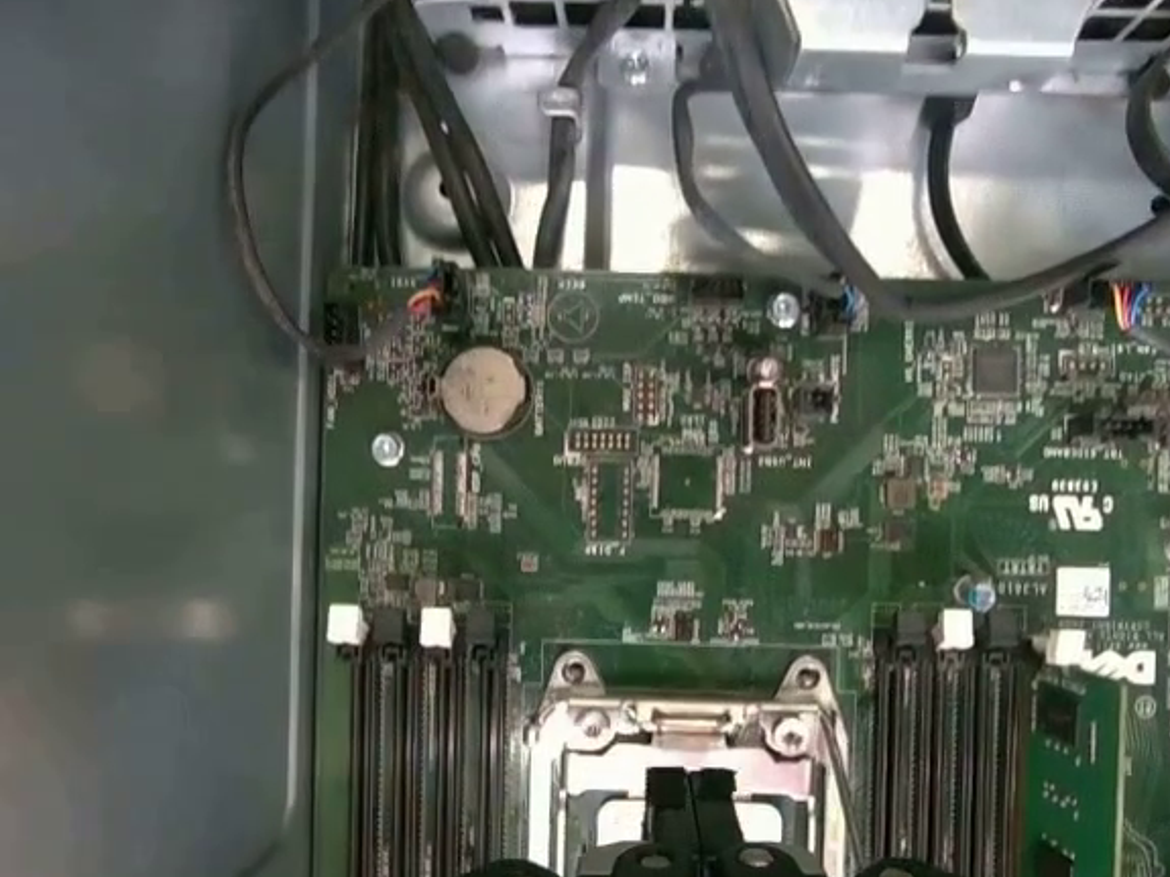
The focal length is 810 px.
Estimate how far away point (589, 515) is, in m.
0.194
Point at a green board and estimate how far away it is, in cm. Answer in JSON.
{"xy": [855, 464], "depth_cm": 19.4}
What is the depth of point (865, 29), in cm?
11.3
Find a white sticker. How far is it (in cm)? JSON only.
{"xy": [1083, 589], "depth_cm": 19.3}
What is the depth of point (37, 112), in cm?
10.5
